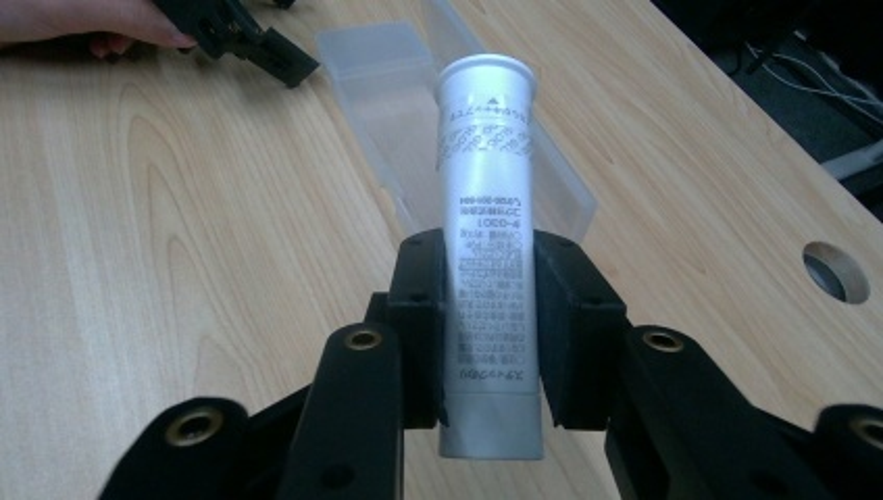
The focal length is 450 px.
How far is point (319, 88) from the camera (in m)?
0.307
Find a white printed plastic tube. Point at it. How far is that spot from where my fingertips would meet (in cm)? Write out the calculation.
Where the fingertips would meet: pixel (476, 276), depth ≈ 11.2 cm
White printed plastic tube: pixel (486, 84), depth ≈ 11.2 cm
Ahead = object depth - fingertip depth = 11.2 - 11.2 = 0.0 cm
Right of the fingertips ≈ 0.2 cm
Down from the fingertips ≈ -4.7 cm
Distance = √(ahead² + right² + down²) = √(0.0² + 0.2² + (-4.7)²) = 4.7 cm
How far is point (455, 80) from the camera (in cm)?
11.7
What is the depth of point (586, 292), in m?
0.077
